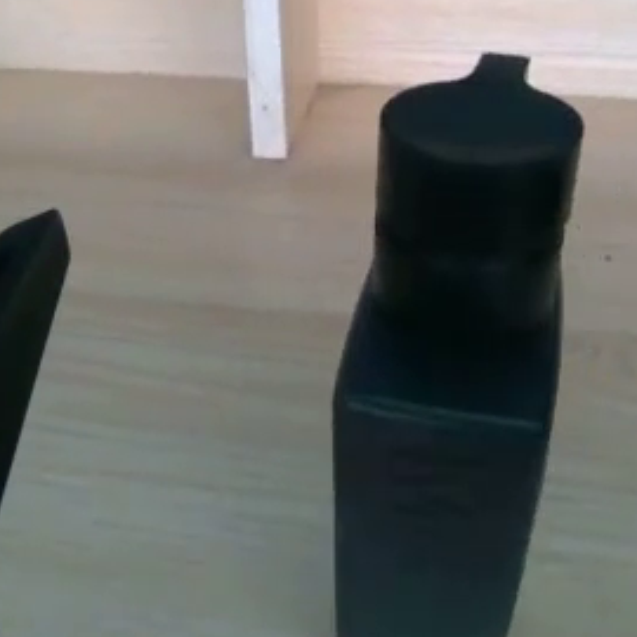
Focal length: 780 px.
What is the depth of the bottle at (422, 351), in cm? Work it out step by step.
Real size ≈ 3.3 cm
Edge pixels: (348, 341), (558, 371)
Size in the image = √((558 - 348)² + (371 - 341)²) = 212 px
Distance from the camera = focal length · real size / size in the image = 780 · 3.3 / 212 = 12.1 cm
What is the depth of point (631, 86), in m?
0.43
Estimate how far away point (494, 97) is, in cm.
12.0
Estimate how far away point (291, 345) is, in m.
0.28
